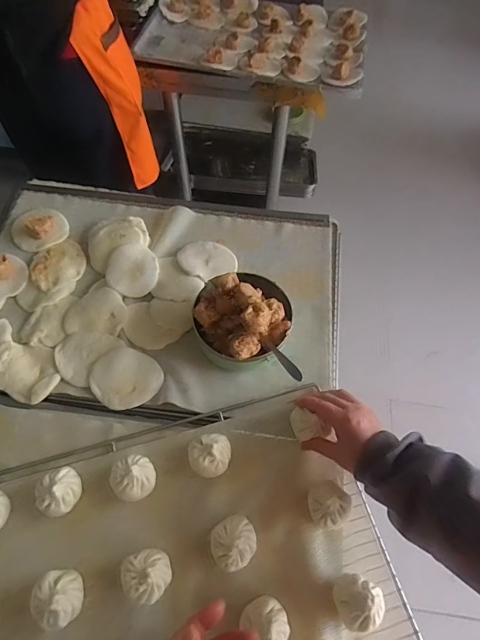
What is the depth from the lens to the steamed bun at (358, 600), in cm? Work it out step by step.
Edges: (358, 573), (358, 633)
Real span parallel to the image plane ~ 6.7 cm
Apparent span = 633 - 573 = 60 px
Focal length ~ 410 px
Depth = focal length * real span / apparent span = 410 * 6.7 / 60 = 45.8 cm
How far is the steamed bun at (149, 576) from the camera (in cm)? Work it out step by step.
Edges: (146, 548), (146, 605)
Real span parallel to the image plane ~ 6.3 cm
Apparent span = 605 - 548 = 57 px
Depth = focal length * real span / apparent span = 410 * 6.3 / 57 = 45.3 cm
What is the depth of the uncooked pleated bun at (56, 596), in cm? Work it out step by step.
Edges: (55, 569), (55, 631)
Real span parallel to the image plane ~ 6.7 cm
Apparent span = 631 - 569 = 62 px
Depth = focal length * real span / apparent span = 410 * 6.7 / 62 = 44.3 cm
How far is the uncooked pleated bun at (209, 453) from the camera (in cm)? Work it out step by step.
Edges: (209, 433), (209, 478)
Real span parallel to the image plane ~ 5.7 cm
Apparent span = 478 - 433 = 45 px
Depth = focal length * real span / apparent span = 410 * 5.7 / 45 = 51.9 cm
